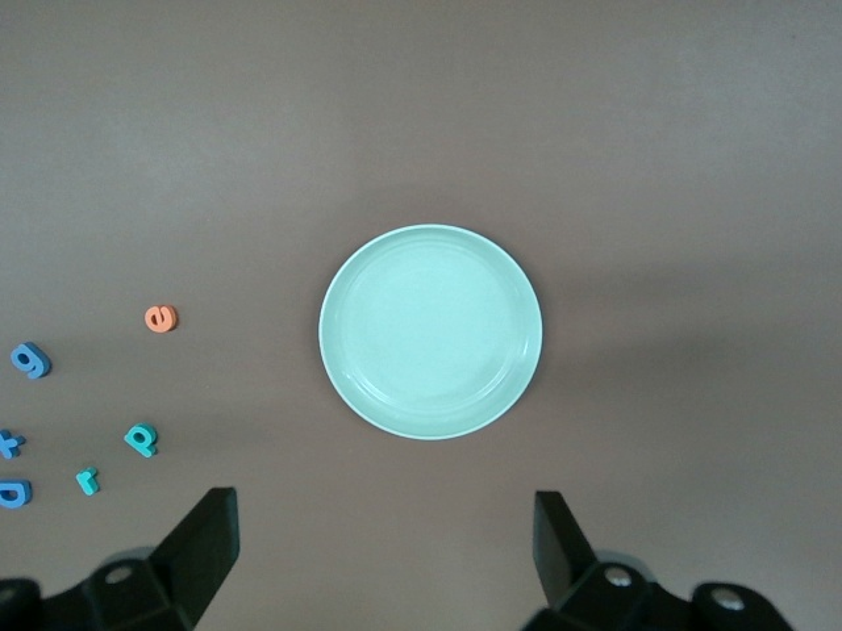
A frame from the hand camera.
As shown by the wrist cam, the gripper reaches the blue plate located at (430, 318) in aim by moving up.
The lateral offset of the blue plate from the gripper fingertips is 2 centimeters right.
The fingertips would draw level with the blue plate after a forward move of 31 centimeters.
